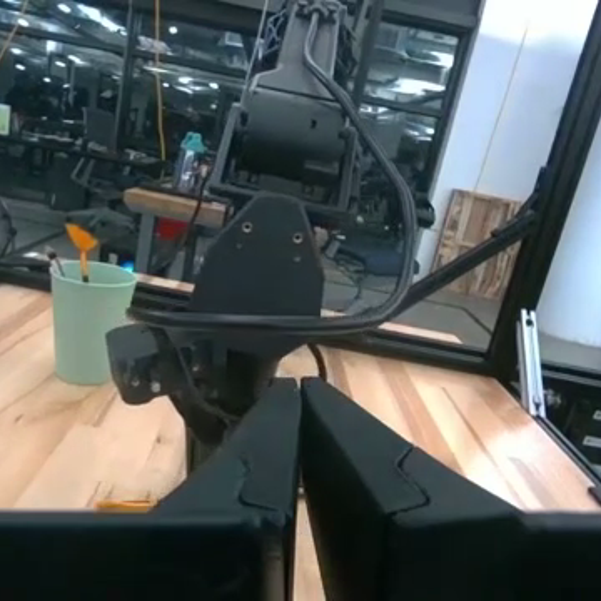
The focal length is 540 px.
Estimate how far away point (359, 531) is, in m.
0.07
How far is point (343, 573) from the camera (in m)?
0.07
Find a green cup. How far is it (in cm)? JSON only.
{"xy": [92, 303], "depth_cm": 49.2}
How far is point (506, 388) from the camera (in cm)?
74.5
